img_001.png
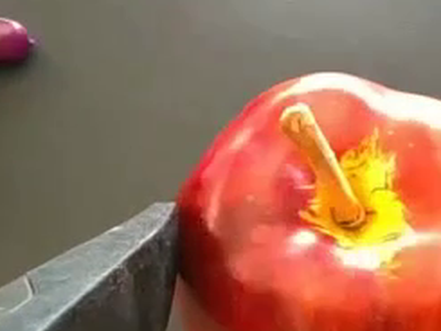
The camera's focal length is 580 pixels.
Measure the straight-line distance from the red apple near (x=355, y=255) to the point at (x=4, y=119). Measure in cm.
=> 16 cm
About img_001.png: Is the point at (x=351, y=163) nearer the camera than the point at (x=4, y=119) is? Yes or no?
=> Yes
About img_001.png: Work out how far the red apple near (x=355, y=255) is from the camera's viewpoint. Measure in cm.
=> 9 cm
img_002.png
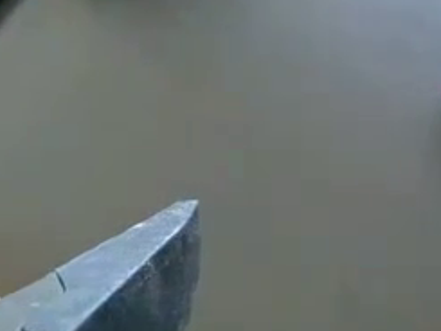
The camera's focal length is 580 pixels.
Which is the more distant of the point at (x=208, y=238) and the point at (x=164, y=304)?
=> The point at (x=208, y=238)
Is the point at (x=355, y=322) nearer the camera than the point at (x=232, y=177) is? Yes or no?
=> Yes
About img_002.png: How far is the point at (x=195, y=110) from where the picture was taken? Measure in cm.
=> 31 cm
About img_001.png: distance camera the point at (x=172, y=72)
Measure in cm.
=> 21 cm
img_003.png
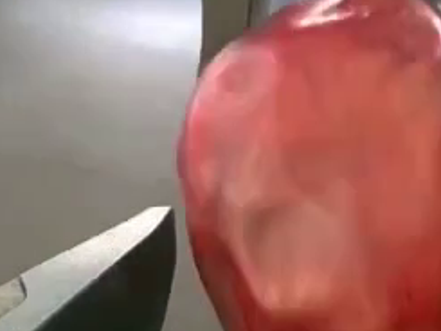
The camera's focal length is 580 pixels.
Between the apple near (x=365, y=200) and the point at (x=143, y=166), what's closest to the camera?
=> The apple near (x=365, y=200)
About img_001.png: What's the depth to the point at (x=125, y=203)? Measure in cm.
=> 19 cm
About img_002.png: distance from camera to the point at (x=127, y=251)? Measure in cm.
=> 9 cm
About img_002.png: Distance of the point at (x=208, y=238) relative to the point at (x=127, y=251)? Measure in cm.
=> 19 cm
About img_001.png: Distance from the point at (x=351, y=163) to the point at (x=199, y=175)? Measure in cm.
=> 3 cm
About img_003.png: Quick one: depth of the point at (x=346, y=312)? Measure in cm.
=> 8 cm
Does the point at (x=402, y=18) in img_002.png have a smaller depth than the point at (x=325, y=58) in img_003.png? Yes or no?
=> No
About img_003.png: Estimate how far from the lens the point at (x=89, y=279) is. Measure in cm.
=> 8 cm
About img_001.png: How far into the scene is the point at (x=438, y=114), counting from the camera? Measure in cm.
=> 10 cm
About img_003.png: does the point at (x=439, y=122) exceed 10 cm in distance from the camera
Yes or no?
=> No
